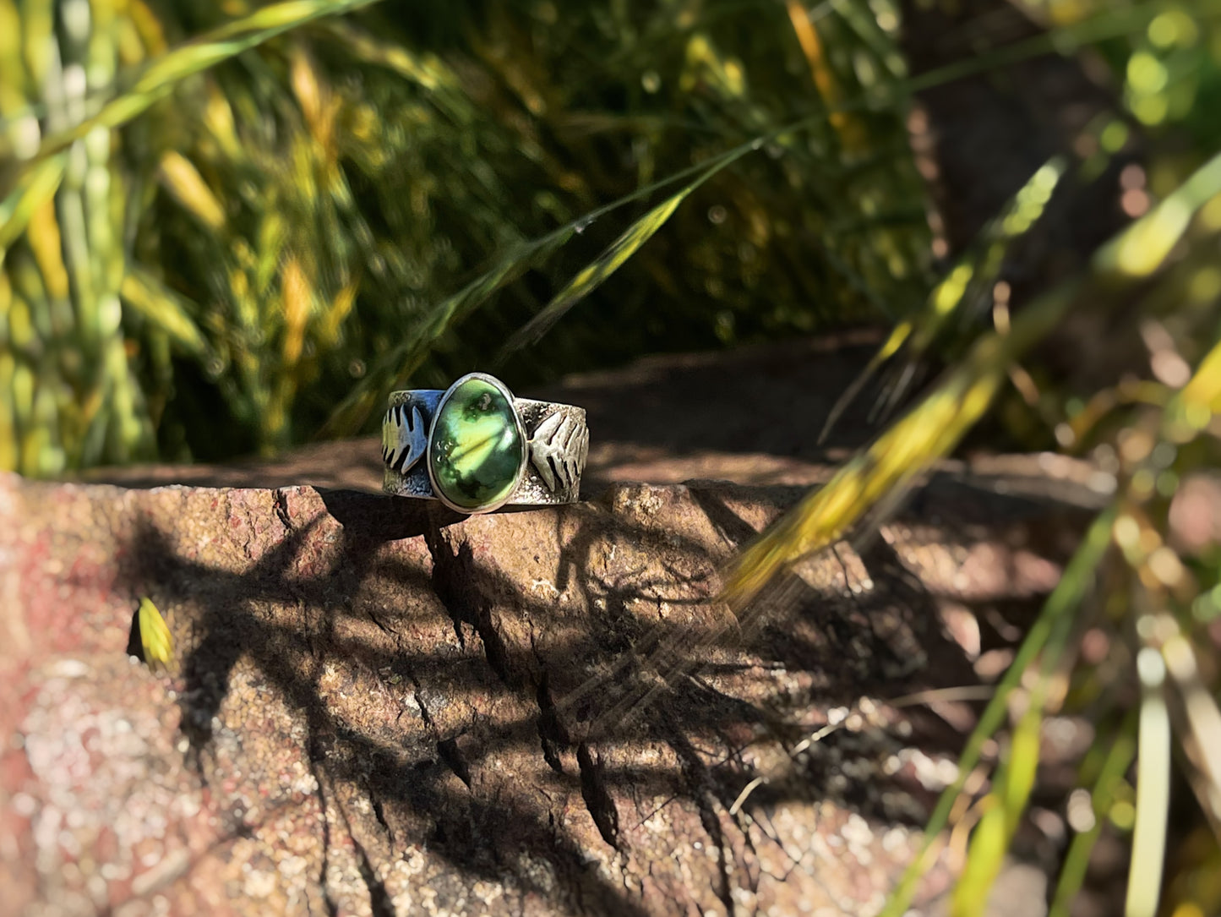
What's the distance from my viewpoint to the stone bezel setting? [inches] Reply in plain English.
5.8 inches, roughly.
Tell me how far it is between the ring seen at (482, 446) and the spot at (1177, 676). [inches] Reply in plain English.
Best guess: 2.9 inches.
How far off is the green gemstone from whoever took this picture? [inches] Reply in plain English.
Looks like 5.7 inches.
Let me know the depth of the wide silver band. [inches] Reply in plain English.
The wide silver band sits about 5.9 inches away.
